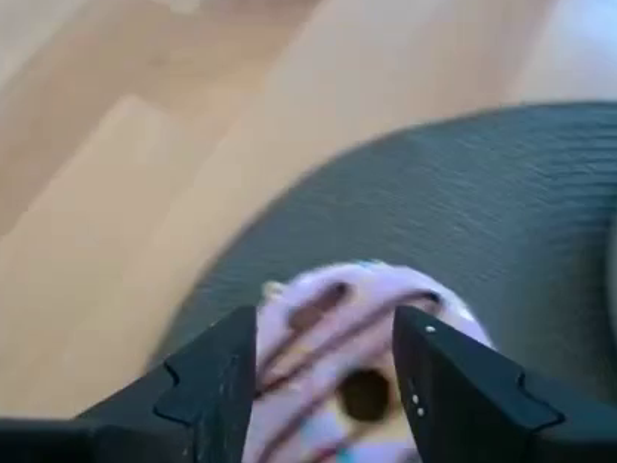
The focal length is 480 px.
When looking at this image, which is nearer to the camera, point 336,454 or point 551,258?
point 336,454

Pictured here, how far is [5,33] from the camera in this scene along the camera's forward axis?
0.216m

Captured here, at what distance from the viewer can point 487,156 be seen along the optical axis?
20.8 cm

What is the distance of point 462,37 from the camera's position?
0.235 metres

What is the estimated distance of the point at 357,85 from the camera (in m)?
0.219

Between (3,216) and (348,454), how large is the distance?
0.157 metres

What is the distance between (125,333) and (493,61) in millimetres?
201

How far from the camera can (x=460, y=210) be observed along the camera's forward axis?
0.197m

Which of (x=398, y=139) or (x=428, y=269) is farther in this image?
(x=398, y=139)

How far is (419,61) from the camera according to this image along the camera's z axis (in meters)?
0.227

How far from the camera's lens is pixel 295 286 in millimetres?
165

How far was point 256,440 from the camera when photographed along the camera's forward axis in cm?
15.0

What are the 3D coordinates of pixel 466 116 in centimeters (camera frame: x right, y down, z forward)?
(6.8, -5.0, 21.6)

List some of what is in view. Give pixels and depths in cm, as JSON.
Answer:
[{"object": "donut", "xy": [346, 374], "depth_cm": 15.8}]

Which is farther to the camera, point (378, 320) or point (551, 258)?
point (551, 258)

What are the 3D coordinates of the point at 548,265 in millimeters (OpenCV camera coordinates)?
(91, 13, 191)

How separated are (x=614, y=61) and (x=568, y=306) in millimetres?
128

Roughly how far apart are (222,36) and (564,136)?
0.521ft
